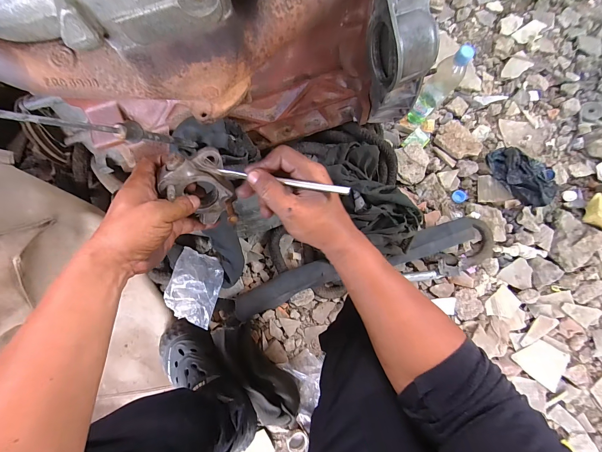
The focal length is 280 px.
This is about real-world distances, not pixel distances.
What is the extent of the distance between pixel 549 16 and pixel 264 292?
45.29 inches

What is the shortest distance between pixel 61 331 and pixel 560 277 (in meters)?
0.95

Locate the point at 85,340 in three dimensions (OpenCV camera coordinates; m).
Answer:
(-0.166, 0.088, 0.218)

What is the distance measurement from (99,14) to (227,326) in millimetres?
522

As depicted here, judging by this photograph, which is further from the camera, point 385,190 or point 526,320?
point 526,320

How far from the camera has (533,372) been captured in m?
0.65

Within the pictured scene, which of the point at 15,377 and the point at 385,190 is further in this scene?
the point at 385,190

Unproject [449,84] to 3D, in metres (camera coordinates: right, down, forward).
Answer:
(0.351, -0.332, 0.664)

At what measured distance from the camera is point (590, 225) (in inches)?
27.68

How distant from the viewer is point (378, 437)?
29.4 centimetres

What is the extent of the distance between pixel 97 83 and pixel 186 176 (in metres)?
0.12

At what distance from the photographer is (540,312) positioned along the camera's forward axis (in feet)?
2.25

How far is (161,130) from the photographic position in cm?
49.1

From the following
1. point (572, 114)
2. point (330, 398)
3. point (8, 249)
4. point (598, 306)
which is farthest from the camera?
point (572, 114)

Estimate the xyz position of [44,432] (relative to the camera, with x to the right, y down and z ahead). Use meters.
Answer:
(-0.162, 0.131, 0.178)

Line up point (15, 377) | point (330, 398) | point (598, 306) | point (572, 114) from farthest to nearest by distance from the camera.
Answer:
point (572, 114) > point (598, 306) > point (330, 398) > point (15, 377)

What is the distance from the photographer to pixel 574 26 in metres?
0.83

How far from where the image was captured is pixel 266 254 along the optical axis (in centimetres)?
67.5

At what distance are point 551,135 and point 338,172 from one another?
2.241ft

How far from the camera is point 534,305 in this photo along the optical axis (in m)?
0.69

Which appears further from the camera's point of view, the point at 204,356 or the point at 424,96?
the point at 424,96

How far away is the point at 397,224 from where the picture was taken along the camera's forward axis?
59.2 centimetres

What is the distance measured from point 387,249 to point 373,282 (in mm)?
346
